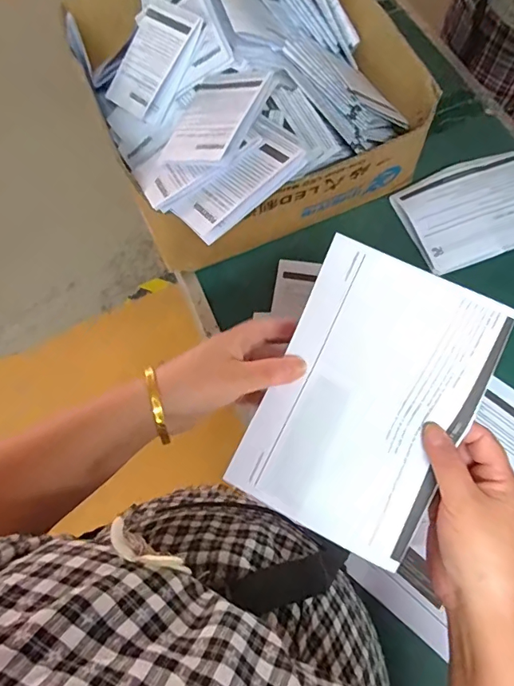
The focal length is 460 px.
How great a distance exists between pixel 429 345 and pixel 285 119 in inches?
15.25

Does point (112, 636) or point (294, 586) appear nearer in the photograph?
point (112, 636)

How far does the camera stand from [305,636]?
294 mm

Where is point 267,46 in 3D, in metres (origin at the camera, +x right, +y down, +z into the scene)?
(0.015, -0.396, 0.604)

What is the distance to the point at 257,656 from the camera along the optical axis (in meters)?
0.21

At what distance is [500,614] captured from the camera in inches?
11.19

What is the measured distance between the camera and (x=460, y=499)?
313mm

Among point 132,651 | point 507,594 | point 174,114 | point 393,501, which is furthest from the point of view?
point 174,114

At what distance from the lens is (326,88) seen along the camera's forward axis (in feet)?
1.99

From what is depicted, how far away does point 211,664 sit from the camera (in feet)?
0.64

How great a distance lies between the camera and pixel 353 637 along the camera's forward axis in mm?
328

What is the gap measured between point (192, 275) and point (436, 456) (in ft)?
1.45

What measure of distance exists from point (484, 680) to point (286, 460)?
0.583ft

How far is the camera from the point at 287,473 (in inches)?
13.69

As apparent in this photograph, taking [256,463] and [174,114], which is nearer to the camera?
[256,463]

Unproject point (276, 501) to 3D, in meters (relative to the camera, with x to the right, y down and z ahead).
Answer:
(0.015, 0.116, 0.345)

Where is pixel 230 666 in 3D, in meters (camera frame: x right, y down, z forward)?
(-0.011, 0.134, 0.197)

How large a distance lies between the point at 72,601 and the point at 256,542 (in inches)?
6.14

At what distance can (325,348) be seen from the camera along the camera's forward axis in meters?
0.36

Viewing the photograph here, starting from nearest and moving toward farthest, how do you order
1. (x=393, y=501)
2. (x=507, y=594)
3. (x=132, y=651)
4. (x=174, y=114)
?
(x=132, y=651)
(x=507, y=594)
(x=393, y=501)
(x=174, y=114)

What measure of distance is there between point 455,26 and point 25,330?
1.44m

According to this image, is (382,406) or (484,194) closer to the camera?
(382,406)

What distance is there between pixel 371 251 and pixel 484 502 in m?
0.19
